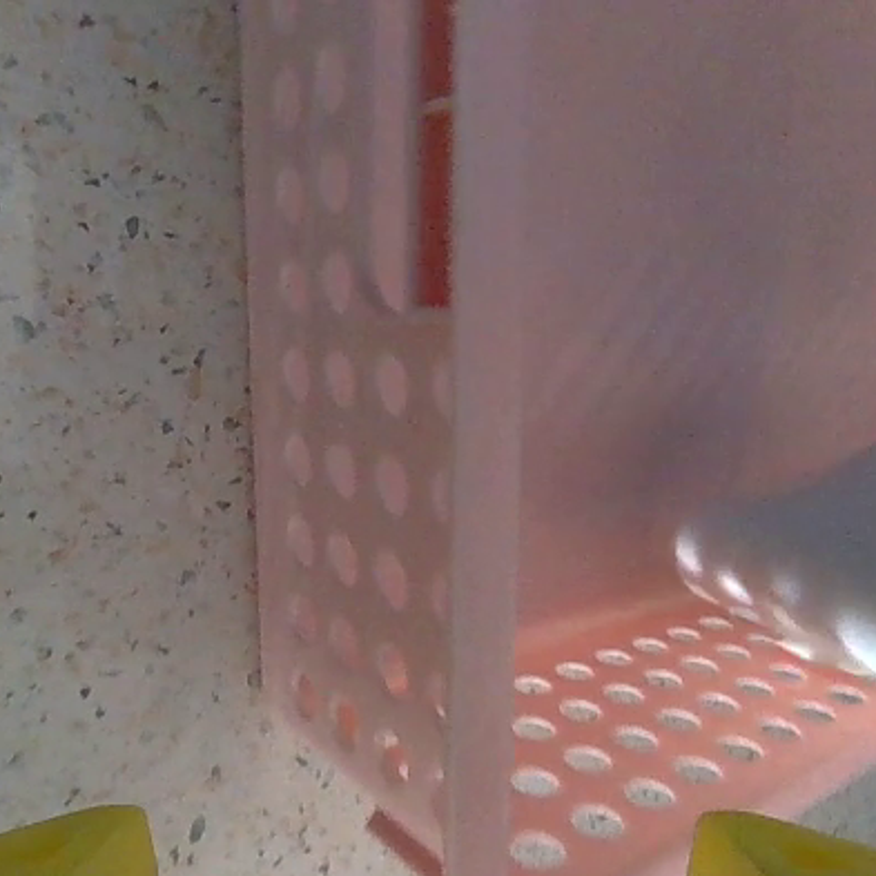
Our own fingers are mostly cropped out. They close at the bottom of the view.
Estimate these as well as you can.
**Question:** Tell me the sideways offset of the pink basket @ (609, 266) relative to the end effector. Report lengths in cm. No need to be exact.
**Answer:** Probably 5 centimeters to the right.

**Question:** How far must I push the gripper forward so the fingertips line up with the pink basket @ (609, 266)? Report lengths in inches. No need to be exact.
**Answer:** The pink basket @ (609, 266): 7 inches.

